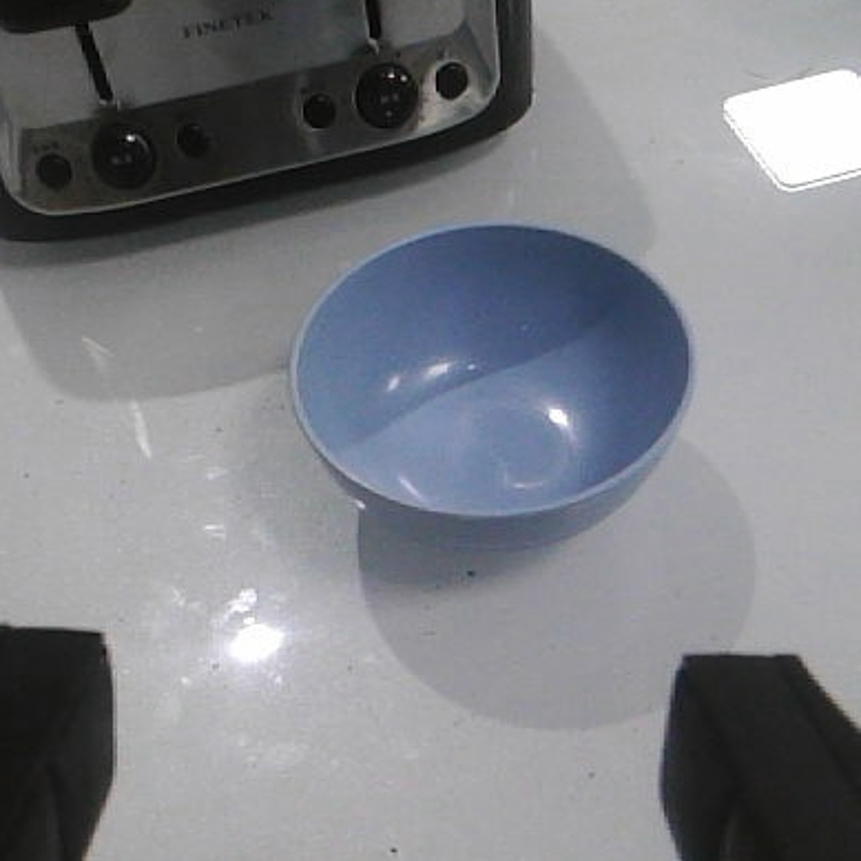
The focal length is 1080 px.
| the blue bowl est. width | 5 inches |
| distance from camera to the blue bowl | 17 inches |
